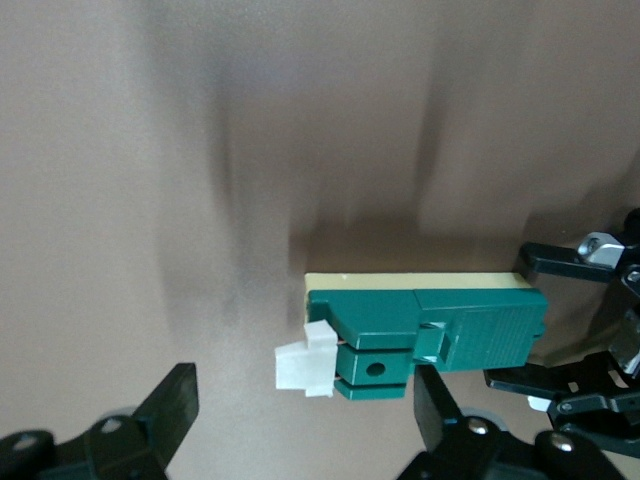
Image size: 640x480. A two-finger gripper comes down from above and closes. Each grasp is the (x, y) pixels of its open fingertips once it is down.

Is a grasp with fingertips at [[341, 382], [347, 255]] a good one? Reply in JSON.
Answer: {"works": true}

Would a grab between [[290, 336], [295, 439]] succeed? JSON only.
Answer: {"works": false, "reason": "finger_hits_object"}

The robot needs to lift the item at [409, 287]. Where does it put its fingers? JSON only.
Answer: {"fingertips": [[418, 383], [437, 247]]}

